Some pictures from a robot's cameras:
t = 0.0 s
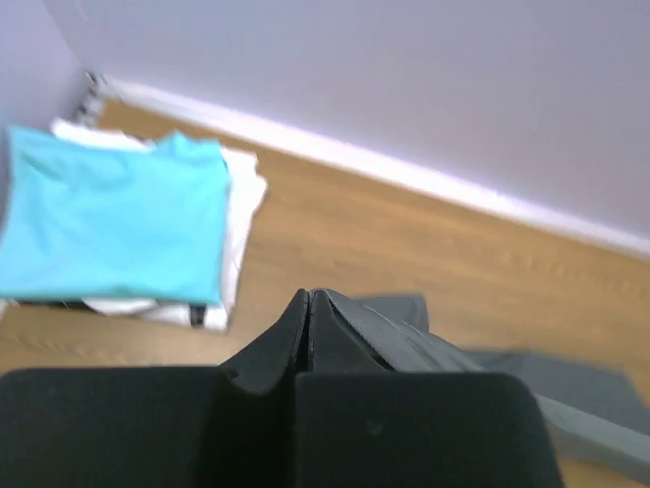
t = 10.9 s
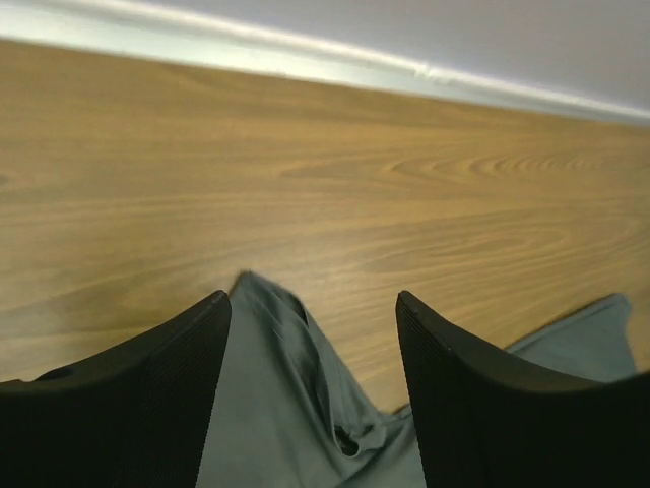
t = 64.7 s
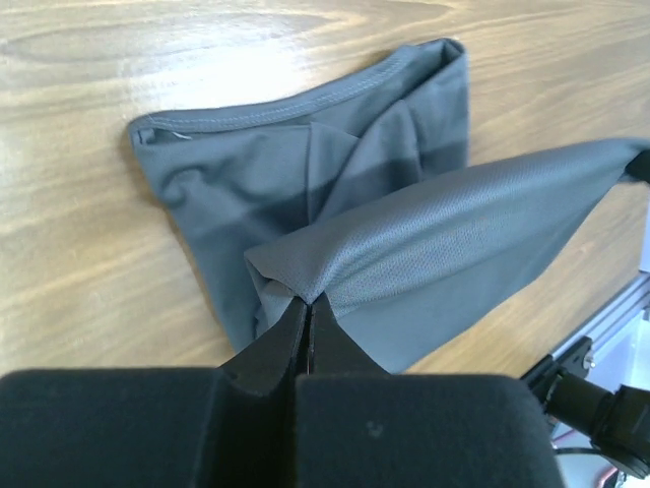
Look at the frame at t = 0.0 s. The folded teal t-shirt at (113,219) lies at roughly four hundred forty-eight millimetres from the camera.
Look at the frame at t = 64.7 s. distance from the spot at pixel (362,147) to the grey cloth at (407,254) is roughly one hundred ten millimetres
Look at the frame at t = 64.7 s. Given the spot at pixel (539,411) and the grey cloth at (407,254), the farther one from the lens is the grey cloth at (407,254).
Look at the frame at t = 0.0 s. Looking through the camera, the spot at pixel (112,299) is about four hundred thirty-four millimetres away.
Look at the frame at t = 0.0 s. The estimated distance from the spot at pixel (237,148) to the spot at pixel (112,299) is two hundred sixty-six millimetres.
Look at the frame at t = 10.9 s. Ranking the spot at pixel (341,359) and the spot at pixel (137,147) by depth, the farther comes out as the spot at pixel (341,359).
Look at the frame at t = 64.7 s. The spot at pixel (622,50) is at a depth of four hundred twenty-seven millimetres.
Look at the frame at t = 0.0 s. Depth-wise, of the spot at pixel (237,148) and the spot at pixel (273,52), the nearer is the spot at pixel (273,52).
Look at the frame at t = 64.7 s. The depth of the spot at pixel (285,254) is one hundred fifty-five millimetres.
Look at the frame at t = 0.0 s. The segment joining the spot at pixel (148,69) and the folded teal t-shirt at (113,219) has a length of two hundred nine millimetres.
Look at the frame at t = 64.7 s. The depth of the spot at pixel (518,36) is three hundred twenty-five millimetres.
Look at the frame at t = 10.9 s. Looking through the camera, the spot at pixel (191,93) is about two hundred forty-two millimetres away.
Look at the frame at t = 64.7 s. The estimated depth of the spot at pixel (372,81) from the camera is two hundred fifty-one millimetres.
